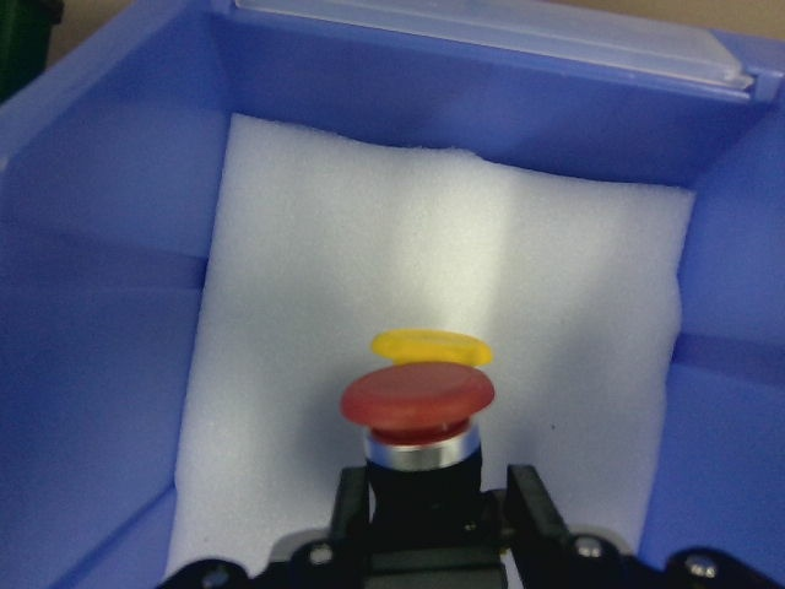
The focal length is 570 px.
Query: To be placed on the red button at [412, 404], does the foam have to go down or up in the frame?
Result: down
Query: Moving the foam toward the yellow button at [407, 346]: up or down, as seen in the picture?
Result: down
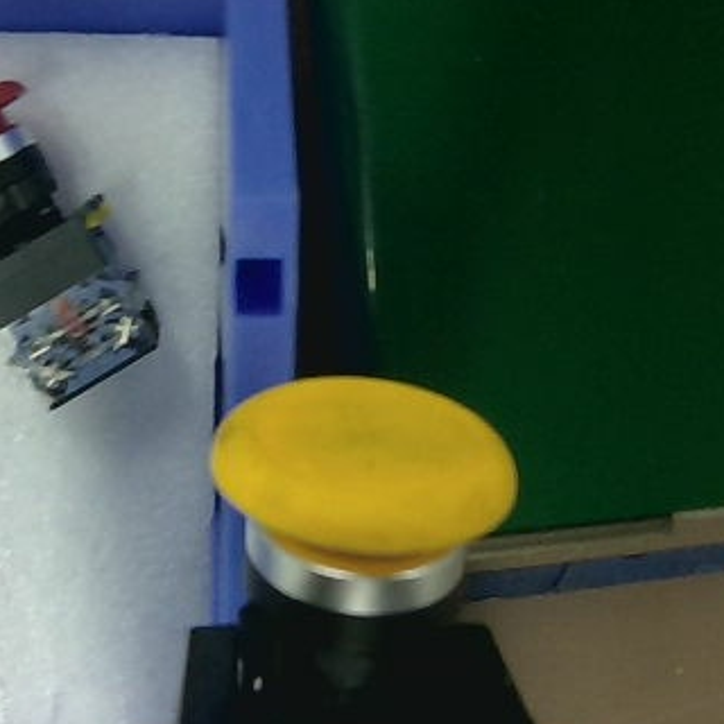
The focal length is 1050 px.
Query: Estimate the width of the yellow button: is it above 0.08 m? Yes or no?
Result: No
